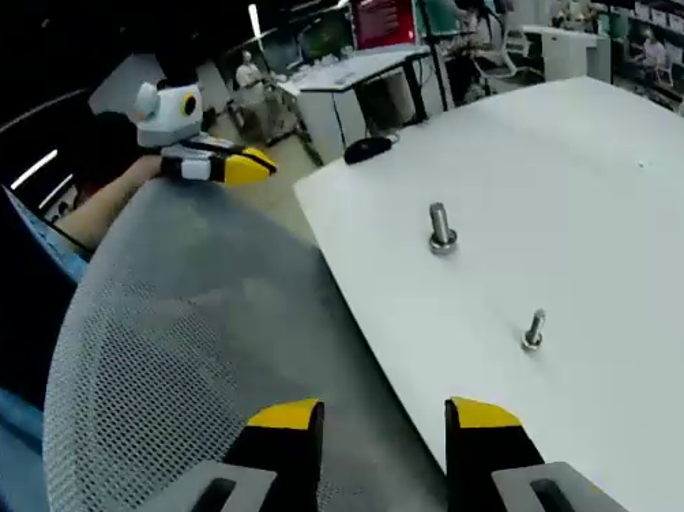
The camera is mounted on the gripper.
### Depth-wise, which is further back, the stud seen at (442, 228) or pixel (582, 418)?
The stud seen at (442, 228).

### Could you tell me how far apart pixel (582, 418) and the stud seen at (442, 228) really are, in cm?
26.7 cm.

### What is the depth value of pixel (582, 451), in cm?
13.7 cm.

### What's the 3D distance pixel (586, 343) to pixel (582, 451), in cm?
11.1 cm.

### Does the camera see pixel (570, 432) from a shorter distance than pixel (586, 343)? True or false?
True.

### I want to know how far pixel (154, 110) is from the camera. Report lengths in cm.
25.7 cm.

